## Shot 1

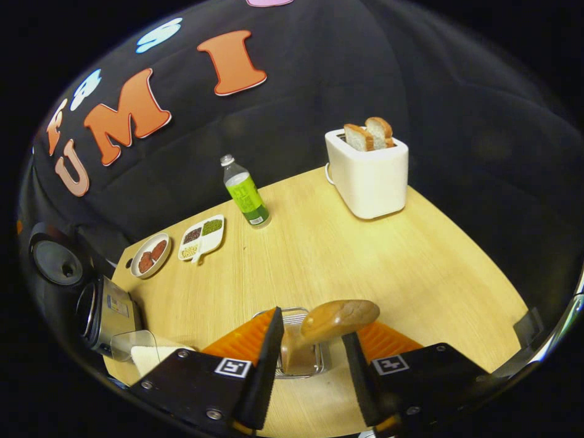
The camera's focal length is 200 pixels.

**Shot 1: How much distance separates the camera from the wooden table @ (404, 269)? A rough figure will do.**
Approx. 27 centimetres

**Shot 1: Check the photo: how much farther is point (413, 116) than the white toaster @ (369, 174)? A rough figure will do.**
Approx. 22 centimetres

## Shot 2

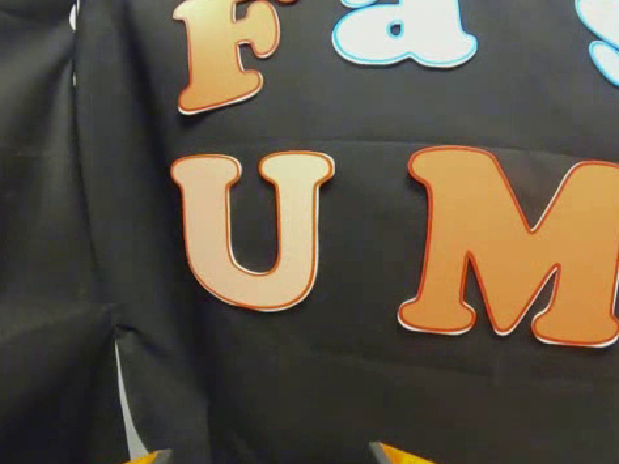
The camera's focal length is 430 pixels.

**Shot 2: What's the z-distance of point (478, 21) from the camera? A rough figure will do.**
Approx. 56 centimetres

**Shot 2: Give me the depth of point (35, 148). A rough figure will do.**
Approx. 73 centimetres

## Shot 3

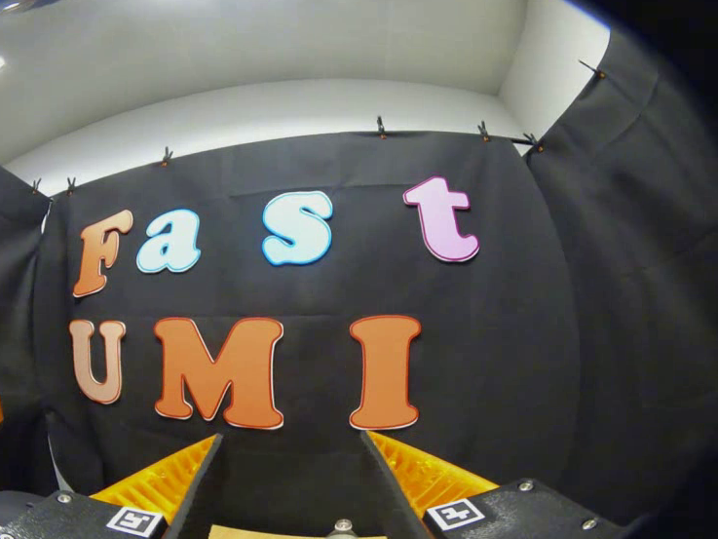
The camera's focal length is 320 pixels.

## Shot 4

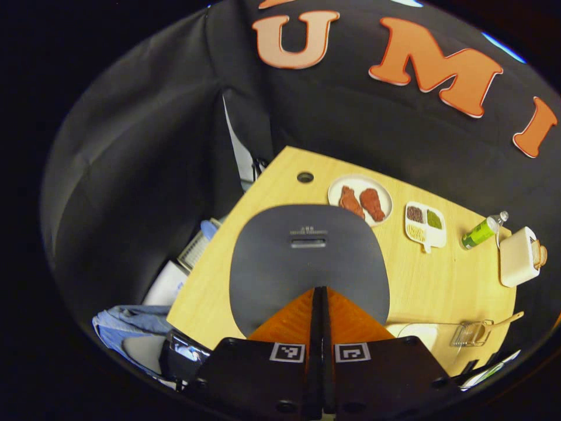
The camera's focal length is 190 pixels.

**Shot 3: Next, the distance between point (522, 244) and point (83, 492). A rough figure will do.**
Approx. 170 centimetres

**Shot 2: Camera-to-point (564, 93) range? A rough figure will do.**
Approx. 51 centimetres

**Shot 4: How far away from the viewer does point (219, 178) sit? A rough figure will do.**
Approx. 112 centimetres

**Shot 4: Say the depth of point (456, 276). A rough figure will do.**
Approx. 33 centimetres

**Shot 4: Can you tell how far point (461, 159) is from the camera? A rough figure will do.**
Approx. 34 centimetres

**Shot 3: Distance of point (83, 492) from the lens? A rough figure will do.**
Approx. 47 centimetres

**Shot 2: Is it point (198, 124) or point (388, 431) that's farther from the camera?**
Point (198, 124)

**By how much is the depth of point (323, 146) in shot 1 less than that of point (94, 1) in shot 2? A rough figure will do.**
22 centimetres

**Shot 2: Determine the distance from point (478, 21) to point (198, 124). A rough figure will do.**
Approx. 56 centimetres

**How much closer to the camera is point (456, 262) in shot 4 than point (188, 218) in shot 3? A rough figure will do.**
43 centimetres

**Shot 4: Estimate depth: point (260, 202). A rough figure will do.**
Approx. 59 centimetres

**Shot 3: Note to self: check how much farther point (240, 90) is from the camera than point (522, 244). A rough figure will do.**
Approx. 69 centimetres

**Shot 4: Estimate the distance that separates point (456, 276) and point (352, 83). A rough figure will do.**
Approx. 74 centimetres

